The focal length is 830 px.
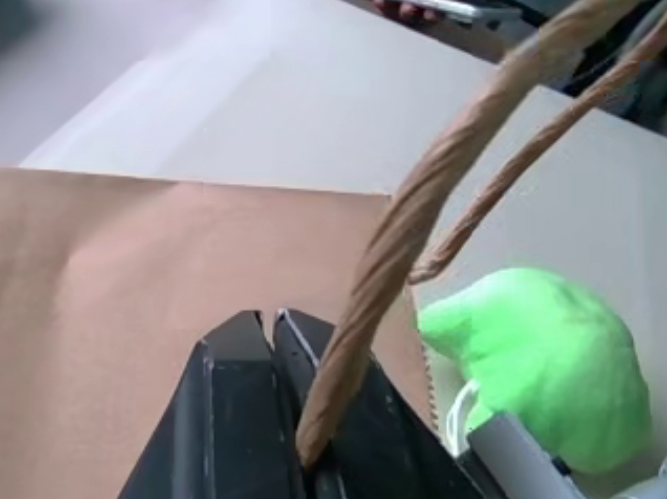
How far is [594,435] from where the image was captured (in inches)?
12.74

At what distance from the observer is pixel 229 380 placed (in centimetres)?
7.3

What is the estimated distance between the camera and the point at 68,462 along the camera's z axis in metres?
0.14

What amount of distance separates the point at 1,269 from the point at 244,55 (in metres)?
0.40

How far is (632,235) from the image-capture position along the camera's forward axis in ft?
1.73

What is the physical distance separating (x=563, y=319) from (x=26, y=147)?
26.4 centimetres

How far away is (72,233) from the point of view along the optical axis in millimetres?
181

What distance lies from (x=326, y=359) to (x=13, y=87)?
1.371ft

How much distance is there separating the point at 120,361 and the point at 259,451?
0.10 metres

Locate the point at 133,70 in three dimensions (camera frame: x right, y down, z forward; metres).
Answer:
(-0.119, -0.107, 0.487)

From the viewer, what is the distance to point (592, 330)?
1.125ft

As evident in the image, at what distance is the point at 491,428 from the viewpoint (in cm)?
28.2

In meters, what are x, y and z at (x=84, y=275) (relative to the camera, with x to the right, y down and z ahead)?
(-0.054, 0.006, 0.175)

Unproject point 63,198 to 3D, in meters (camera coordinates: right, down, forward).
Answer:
(-0.062, -0.012, 0.186)

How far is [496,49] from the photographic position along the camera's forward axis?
827 mm

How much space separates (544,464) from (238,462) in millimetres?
224

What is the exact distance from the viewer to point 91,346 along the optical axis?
165 millimetres

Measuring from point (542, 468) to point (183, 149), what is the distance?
26.1 cm
